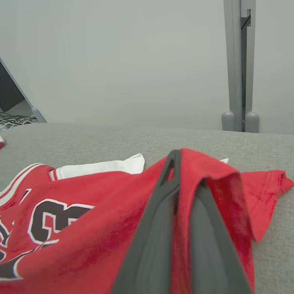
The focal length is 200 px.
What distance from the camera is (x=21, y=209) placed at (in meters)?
0.225

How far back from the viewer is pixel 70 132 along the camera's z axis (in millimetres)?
480

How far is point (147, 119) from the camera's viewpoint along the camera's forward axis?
0.766m

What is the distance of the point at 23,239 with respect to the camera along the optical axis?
209mm

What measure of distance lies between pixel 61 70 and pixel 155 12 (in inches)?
18.80

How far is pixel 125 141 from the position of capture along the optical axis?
1.239 feet

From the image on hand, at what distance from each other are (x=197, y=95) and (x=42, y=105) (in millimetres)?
812

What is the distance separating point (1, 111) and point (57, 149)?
2.078 metres

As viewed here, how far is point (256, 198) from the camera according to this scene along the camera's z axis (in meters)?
0.183

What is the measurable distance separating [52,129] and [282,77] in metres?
0.581

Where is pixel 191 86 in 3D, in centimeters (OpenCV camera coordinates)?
(13.2, -18.0, 58.0)

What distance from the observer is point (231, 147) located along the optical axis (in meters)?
0.282

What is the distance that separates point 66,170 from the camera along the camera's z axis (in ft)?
0.896

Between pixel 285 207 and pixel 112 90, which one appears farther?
pixel 112 90

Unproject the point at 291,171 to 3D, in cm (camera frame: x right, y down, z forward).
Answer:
(17.0, 3.0, 21.1)

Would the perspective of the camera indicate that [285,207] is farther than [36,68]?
No

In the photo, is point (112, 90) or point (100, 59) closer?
point (100, 59)
